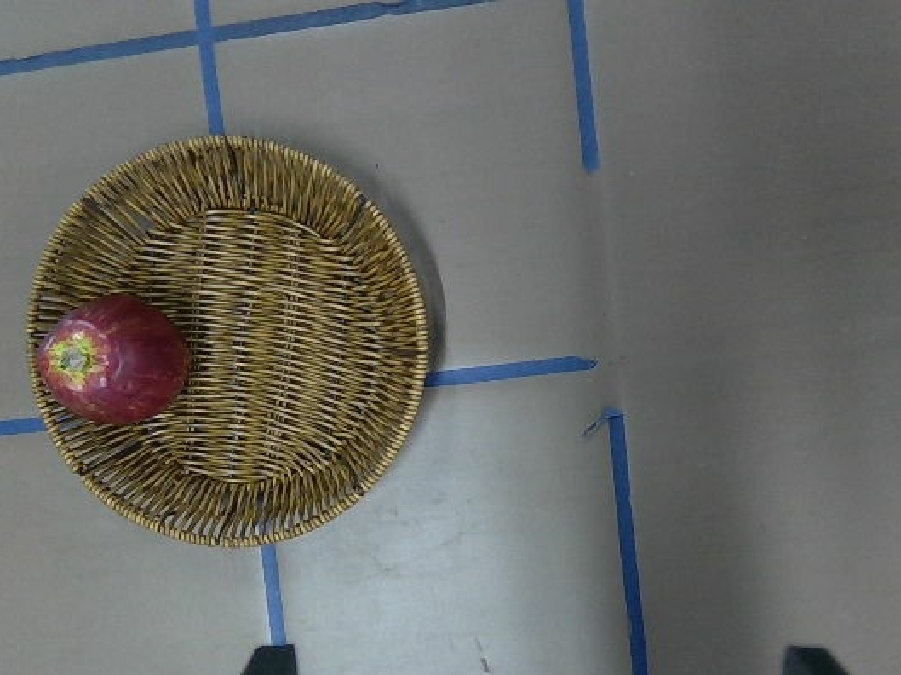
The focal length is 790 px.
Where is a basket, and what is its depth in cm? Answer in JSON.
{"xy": [285, 280], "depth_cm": 51.5}
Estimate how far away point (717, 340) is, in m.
0.50
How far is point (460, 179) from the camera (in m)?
0.51
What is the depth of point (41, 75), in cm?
52.3
